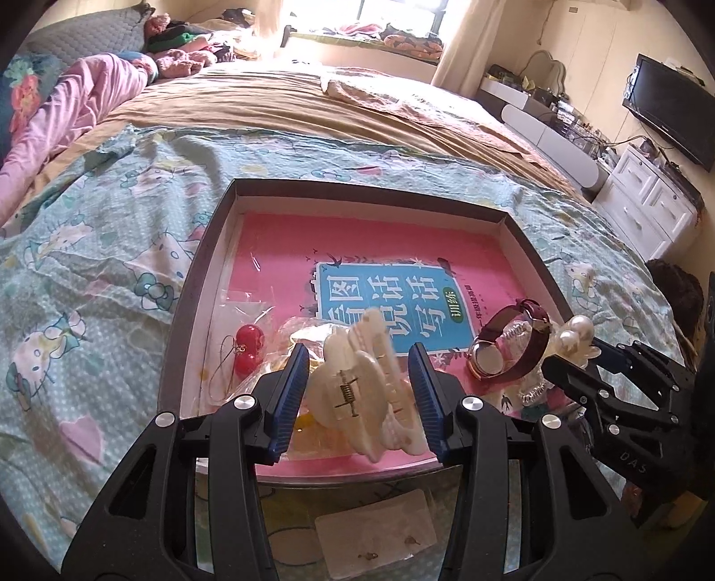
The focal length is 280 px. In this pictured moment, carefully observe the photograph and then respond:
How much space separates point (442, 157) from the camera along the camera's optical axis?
432 mm

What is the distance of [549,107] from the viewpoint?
145.9cm

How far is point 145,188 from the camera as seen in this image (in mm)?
247

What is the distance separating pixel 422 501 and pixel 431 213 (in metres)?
0.256

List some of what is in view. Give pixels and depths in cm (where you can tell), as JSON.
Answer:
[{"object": "maroon-strap watch", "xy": [505, 343], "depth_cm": 19.1}, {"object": "shallow box lid", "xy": [209, 233], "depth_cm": 17.3}, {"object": "Hello Kitty quilt", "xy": [103, 269]}, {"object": "bag", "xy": [246, 347], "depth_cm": 14.1}, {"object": "small earring card", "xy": [375, 541]}]

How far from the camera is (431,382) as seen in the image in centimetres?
9.0

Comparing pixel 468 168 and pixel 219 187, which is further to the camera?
pixel 468 168

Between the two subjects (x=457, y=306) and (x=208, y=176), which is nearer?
(x=457, y=306)

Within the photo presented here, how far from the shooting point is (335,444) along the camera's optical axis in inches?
4.71

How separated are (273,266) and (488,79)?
2825mm

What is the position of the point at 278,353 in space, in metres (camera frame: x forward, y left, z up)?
(0.140, 0.042, -0.036)

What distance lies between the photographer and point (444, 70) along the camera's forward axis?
1.881m

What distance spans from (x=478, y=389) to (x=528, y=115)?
7.145 feet

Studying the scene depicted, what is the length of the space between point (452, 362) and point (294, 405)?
0.431 feet

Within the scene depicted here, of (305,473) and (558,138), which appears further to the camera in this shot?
(558,138)

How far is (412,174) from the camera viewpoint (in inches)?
14.48

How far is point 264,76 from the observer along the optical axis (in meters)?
0.750

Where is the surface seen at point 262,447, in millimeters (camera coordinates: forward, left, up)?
(62, 26, -44)
